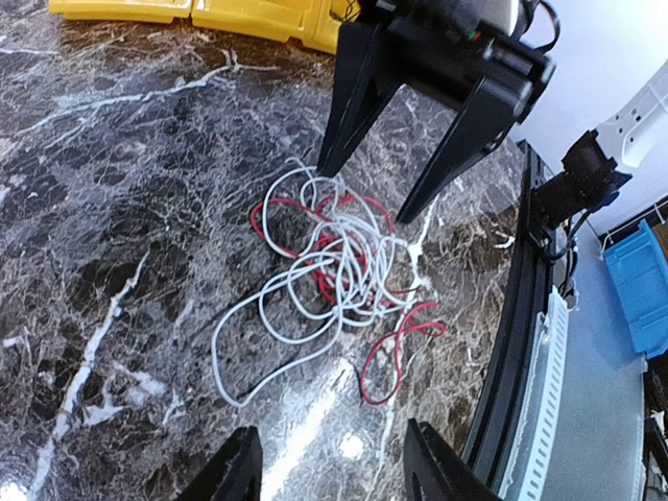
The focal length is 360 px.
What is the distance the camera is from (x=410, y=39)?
0.14m

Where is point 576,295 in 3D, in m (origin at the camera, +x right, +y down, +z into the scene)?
(0.356, 0.062, 0.419)

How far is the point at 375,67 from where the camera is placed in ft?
0.52

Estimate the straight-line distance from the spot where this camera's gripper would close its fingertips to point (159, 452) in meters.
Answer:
0.10

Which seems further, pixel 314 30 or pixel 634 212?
pixel 634 212

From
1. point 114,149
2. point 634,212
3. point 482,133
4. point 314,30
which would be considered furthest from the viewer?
point 634,212

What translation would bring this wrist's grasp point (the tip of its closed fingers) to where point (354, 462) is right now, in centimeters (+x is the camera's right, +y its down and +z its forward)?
(1.4, 6.6, 8.7)

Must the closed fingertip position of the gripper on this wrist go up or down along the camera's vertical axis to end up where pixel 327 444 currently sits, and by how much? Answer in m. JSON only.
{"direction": "down", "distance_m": 0.051}

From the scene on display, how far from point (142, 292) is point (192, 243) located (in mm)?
41

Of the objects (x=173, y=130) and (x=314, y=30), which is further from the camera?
(x=314, y=30)

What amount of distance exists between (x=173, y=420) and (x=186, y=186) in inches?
5.23

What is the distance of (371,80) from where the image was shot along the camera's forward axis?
168 mm

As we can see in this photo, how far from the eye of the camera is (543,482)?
0.788 ft

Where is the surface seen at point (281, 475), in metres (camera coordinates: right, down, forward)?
(-0.023, 0.114, 0.158)

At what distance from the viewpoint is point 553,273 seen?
0.41 m

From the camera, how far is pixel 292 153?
0.26 metres

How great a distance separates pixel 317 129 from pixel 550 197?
0.35 meters

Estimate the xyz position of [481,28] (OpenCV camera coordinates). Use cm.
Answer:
(6.9, -9.9, 12.6)

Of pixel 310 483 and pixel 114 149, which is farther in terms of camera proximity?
pixel 114 149

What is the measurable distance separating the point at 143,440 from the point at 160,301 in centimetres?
7.1

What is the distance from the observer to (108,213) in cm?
17.1

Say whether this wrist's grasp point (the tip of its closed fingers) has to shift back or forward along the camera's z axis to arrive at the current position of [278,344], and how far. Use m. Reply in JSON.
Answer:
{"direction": "forward", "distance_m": 0.099}

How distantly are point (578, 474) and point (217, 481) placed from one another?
0.42 m

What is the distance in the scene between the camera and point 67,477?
4.24 inches

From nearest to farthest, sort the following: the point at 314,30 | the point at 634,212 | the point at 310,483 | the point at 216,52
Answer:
1. the point at 310,483
2. the point at 216,52
3. the point at 314,30
4. the point at 634,212

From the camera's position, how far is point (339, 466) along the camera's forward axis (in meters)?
0.17

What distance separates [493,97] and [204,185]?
0.17 metres
